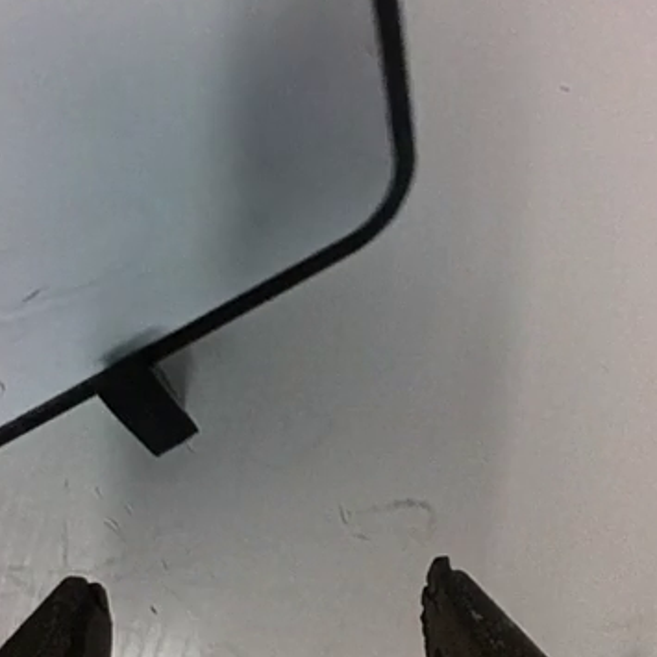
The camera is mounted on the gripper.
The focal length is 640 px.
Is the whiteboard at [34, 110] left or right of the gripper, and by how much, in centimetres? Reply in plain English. About 7.5 cm to the left, I think.
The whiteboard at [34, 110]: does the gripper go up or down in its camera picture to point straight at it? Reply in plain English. Direction: up.
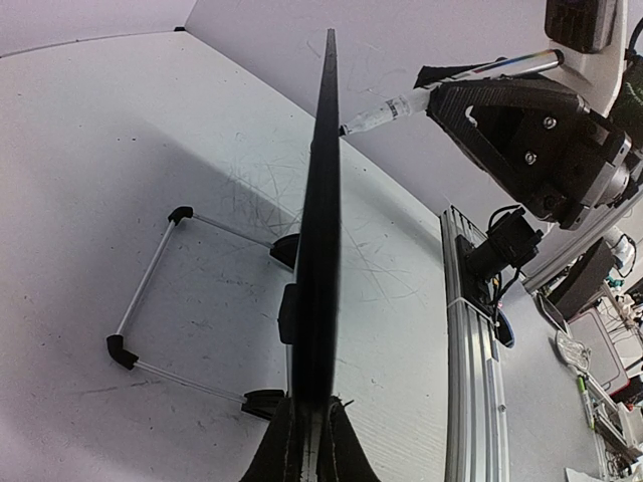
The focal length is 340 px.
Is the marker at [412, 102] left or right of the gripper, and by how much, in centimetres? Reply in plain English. About 4.2 cm to the right, I think.
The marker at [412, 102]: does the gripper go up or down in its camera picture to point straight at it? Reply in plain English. Direction: up.
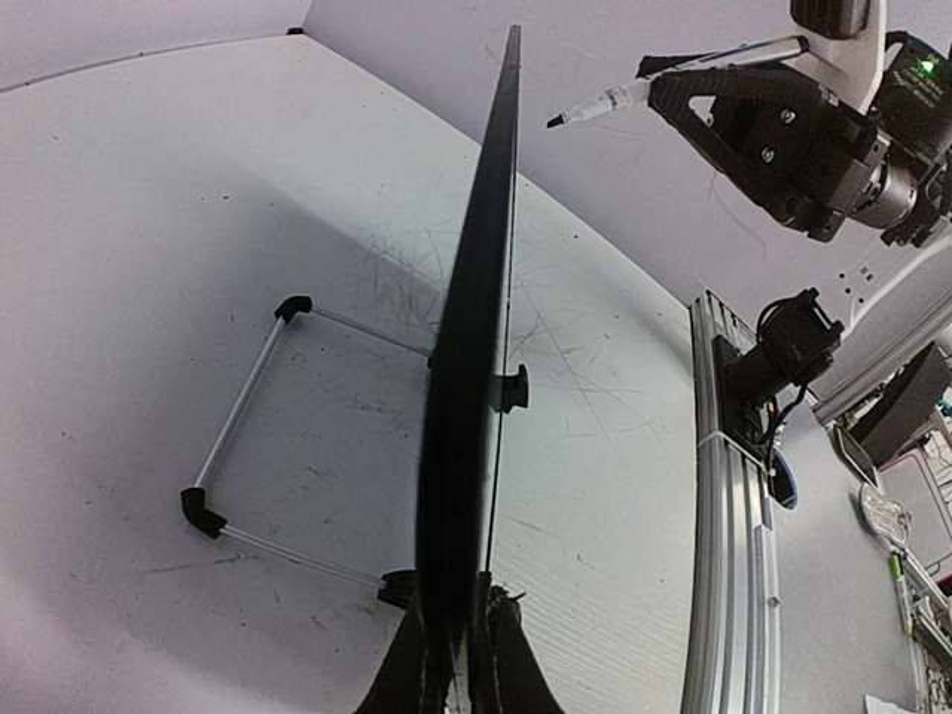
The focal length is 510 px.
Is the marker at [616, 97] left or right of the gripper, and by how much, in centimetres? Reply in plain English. About 6.1 cm to the right, I think.
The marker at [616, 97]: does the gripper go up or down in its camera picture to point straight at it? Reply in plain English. Direction: up.
